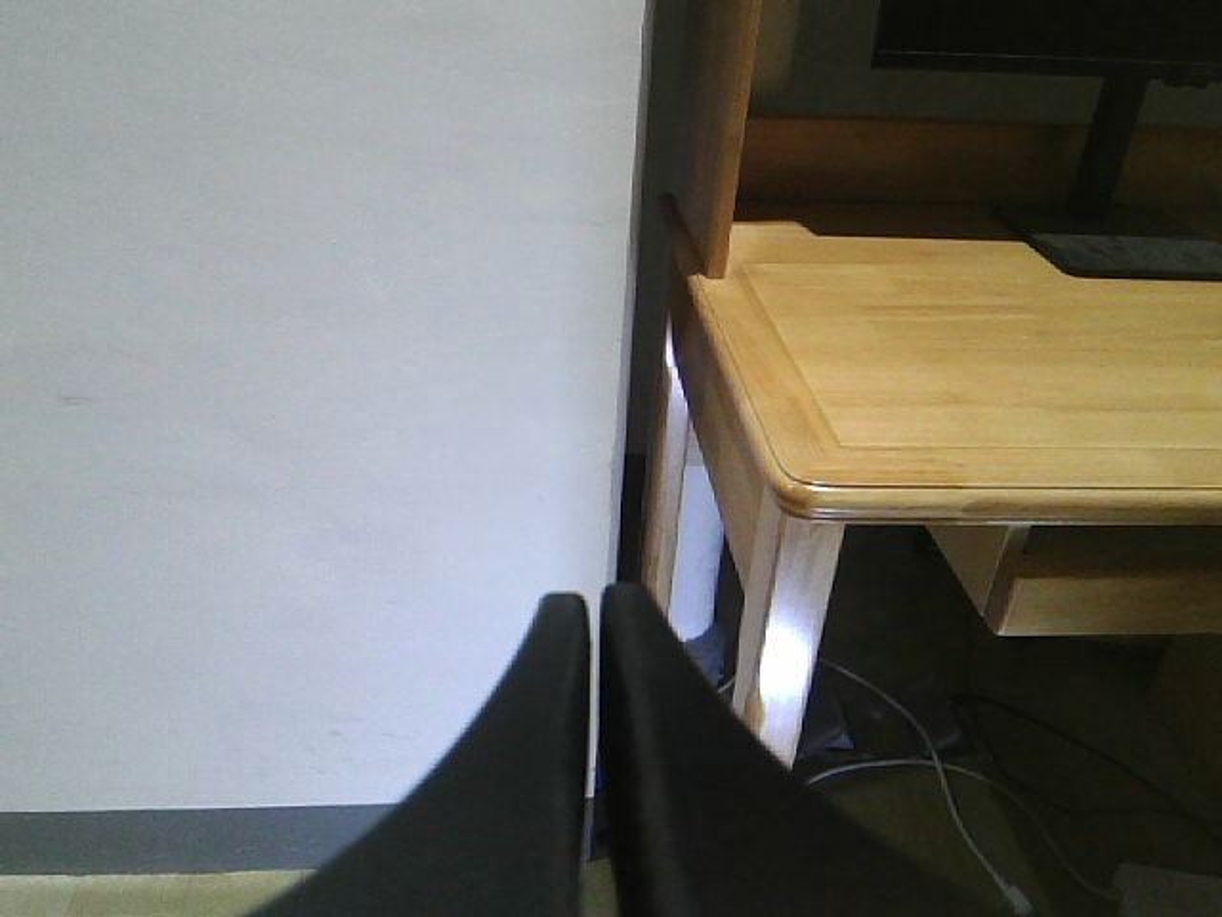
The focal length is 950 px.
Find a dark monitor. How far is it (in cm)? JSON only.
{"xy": [1131, 42], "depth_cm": 75.2}
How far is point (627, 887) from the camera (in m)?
0.09
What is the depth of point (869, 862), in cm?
6.4
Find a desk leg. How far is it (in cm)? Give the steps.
Location: (795, 554)
Edge pixels: (742, 621), (820, 638)
Size in the image = √((820 - 742)² + (638 - 621)²) = 80 px
Physical size ≈ 5.1 cm
Depth = focal length × physical size / size in the image = 950 × 5.1 / 80 = 60.6 cm
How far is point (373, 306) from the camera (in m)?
0.74
